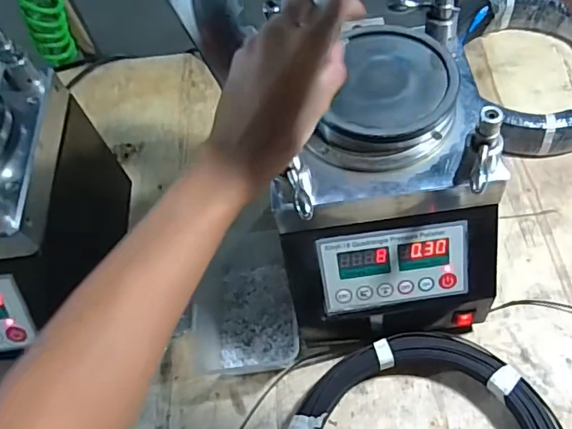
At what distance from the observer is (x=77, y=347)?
1.000 ft

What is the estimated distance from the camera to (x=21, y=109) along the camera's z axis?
588mm

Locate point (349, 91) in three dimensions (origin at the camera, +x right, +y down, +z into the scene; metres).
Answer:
(0.065, -0.119, 0.504)

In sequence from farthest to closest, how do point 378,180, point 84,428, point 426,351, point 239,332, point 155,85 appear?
1. point 155,85
2. point 239,332
3. point 426,351
4. point 378,180
5. point 84,428

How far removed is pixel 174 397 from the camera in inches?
25.03

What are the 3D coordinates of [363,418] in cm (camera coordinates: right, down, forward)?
(9.2, 23.9, 57.8)

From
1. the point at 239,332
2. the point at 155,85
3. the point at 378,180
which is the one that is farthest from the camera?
the point at 155,85

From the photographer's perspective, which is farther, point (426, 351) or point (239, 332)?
point (239, 332)

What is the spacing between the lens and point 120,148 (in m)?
0.868

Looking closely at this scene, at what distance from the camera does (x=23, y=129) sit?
22.95 inches

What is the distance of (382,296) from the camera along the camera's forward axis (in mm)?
528

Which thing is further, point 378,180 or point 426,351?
point 426,351

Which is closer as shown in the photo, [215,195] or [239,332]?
[215,195]

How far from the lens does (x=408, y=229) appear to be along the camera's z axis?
497mm

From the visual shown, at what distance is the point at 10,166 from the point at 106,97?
377 mm

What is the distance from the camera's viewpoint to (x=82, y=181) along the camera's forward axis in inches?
27.81

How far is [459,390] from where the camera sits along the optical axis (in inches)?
22.57

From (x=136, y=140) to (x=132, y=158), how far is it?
0.030 m

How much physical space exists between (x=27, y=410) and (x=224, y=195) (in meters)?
0.167

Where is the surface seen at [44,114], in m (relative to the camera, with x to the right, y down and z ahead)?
(-0.243, -0.101, 0.588)

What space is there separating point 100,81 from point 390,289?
2.146 ft

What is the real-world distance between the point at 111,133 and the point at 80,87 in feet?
0.395

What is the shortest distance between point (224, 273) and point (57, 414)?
41.3cm
